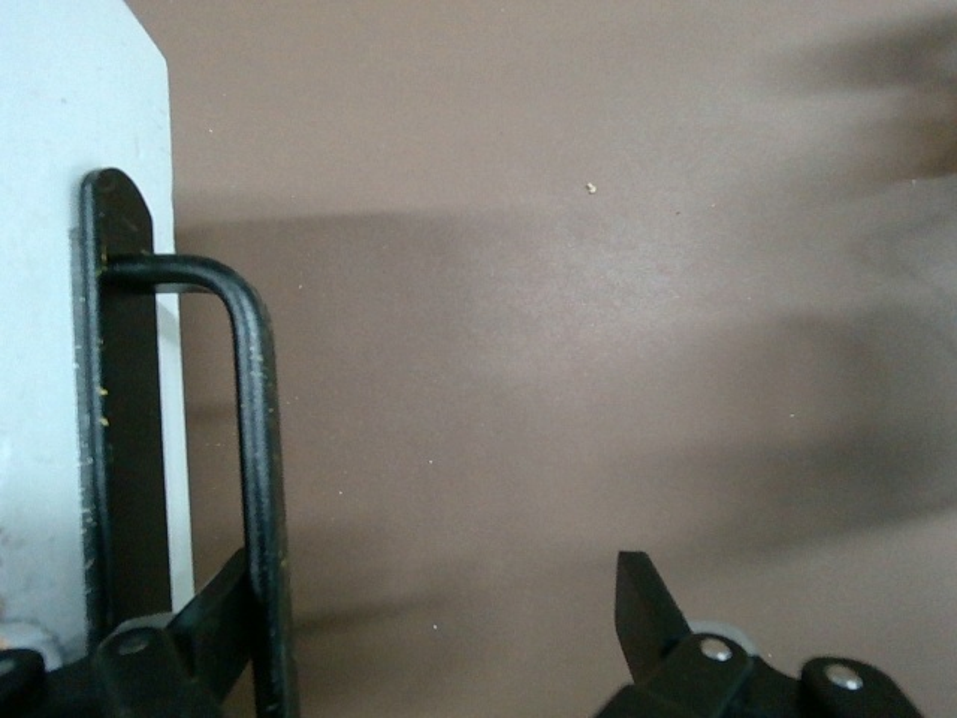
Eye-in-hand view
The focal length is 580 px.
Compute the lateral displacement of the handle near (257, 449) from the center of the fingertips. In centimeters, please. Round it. left: 4
